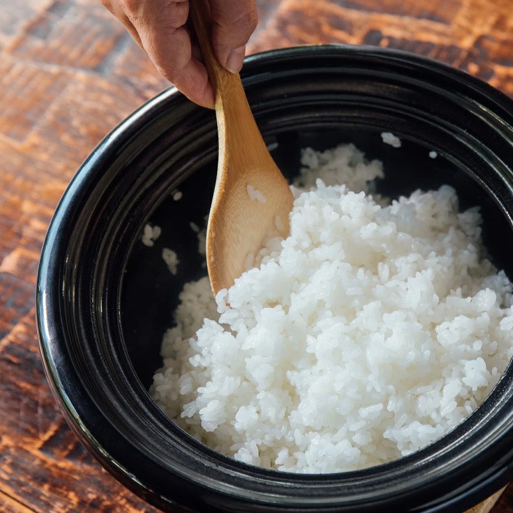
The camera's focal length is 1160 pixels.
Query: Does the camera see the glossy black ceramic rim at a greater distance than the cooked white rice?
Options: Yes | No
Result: No
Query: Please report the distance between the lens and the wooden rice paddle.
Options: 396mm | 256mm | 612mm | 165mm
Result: 612mm
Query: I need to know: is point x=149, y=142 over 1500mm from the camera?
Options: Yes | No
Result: No
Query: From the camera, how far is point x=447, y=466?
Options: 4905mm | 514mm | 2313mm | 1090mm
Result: 514mm
